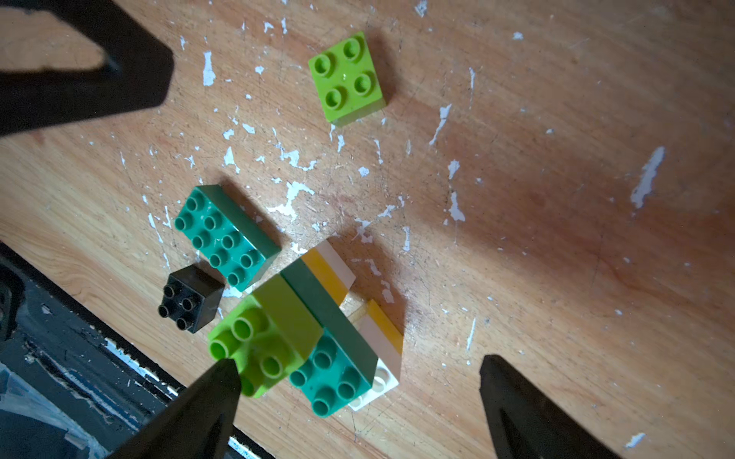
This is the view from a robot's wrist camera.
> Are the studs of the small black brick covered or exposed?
Exposed
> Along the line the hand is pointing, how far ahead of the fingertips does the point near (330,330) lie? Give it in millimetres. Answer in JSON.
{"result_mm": 21}
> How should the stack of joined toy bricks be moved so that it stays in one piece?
Grip it low and lift gently
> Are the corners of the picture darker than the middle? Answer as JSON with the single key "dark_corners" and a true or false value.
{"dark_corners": true}
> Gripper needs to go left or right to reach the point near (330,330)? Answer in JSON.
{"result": "left"}
